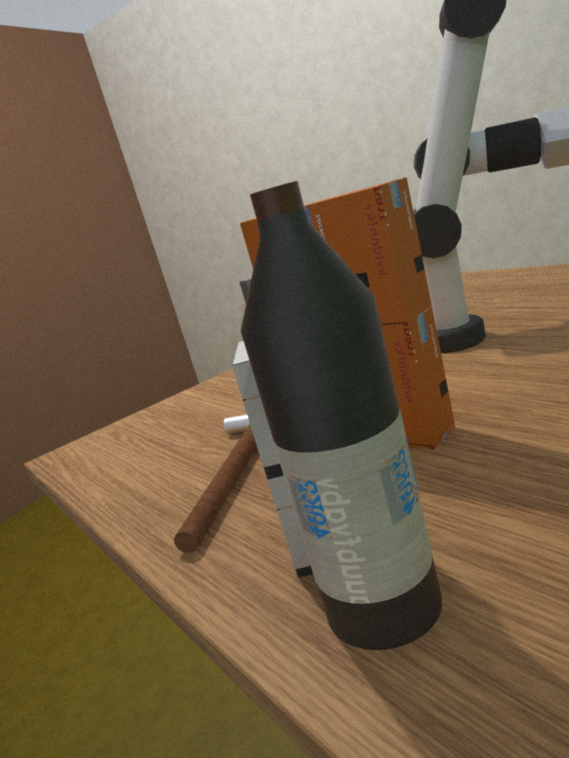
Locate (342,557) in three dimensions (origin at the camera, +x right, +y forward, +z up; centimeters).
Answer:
(3.8, 37.0, -11.7)

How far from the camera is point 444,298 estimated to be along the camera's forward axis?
92.5cm

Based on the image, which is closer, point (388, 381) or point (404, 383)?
point (388, 381)

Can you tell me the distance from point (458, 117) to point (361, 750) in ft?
2.673

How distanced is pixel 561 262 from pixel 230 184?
1.931 metres

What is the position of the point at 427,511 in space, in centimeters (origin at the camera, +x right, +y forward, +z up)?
(13.4, 52.8, -12.4)

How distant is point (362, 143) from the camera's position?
9.734 feet

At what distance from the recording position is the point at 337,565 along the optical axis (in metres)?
0.375

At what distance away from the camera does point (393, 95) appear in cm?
279.8

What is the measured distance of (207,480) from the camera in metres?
0.723

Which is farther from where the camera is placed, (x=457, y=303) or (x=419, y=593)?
(x=457, y=303)

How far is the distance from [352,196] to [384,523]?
0.351 meters

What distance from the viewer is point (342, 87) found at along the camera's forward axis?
2909 mm

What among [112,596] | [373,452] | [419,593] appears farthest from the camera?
[112,596]

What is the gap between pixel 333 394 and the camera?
333 millimetres

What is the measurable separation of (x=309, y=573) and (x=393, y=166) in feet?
9.217

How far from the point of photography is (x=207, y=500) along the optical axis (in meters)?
0.616
